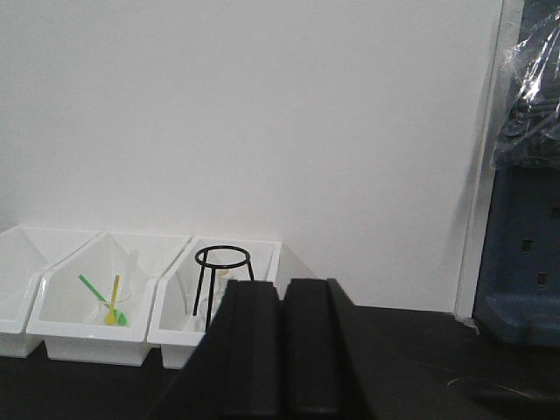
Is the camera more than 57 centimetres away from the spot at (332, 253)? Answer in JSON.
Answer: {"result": true}
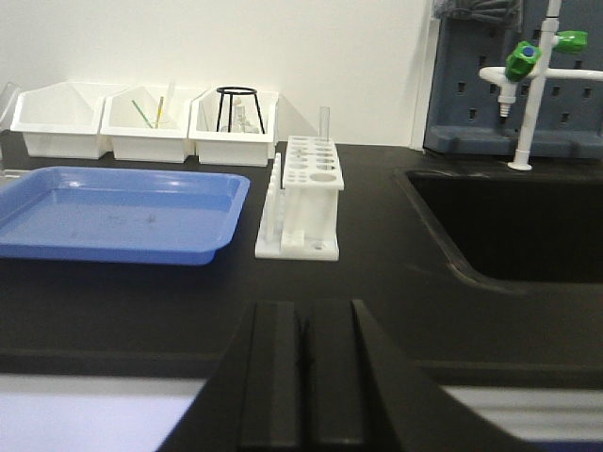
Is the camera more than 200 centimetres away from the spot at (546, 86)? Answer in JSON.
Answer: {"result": false}
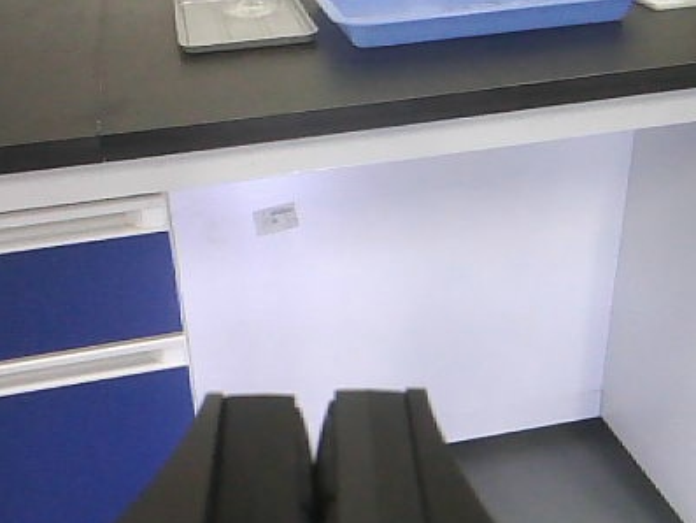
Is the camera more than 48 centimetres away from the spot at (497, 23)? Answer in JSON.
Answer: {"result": true}
